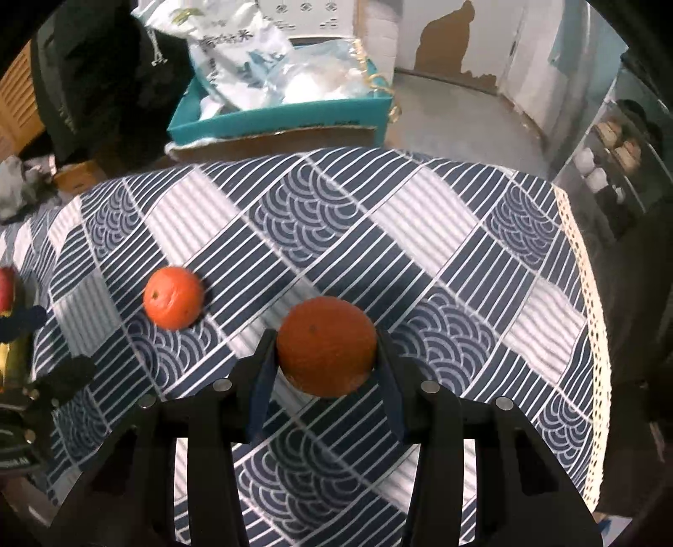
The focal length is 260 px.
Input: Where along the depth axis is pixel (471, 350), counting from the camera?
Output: around 16.2cm
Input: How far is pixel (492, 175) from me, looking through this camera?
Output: around 20.6cm
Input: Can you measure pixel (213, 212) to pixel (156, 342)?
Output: around 11.8cm
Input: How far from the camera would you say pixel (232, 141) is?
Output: around 34.2cm
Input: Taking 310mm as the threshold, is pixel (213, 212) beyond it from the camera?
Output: no
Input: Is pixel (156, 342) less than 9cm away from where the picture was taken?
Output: no
